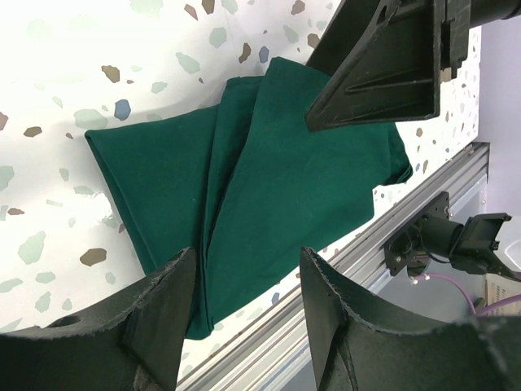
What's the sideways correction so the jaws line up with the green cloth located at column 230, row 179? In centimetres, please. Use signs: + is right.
-1.9

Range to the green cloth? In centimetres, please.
25.2

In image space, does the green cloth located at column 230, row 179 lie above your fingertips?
yes

